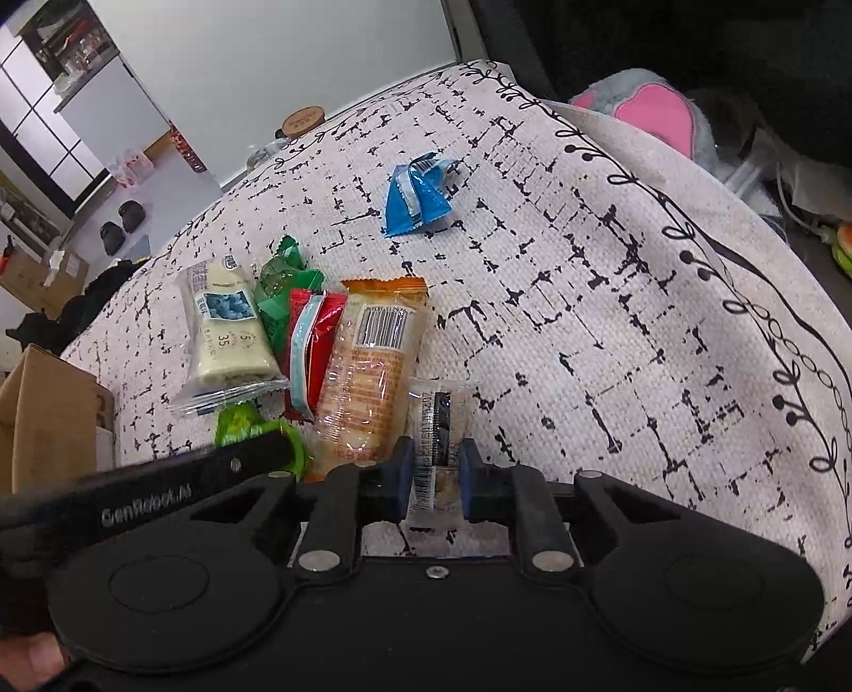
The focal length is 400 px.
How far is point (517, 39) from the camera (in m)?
0.197
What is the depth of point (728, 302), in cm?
12.1
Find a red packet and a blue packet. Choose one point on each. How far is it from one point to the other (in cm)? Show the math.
Red packet: at (314, 311), depth ≈ 18.6 cm
Blue packet: at (415, 203), depth ≈ 21.1 cm
Offset in the image plane ≈ 7.9 cm
Depth offset = 21.1 - 18.6 = 2.5 cm
Total distance = √(offset in the image plane² + depth offset²) = √(7.9² + 2.5²) = 8.3 cm
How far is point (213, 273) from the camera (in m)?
0.216
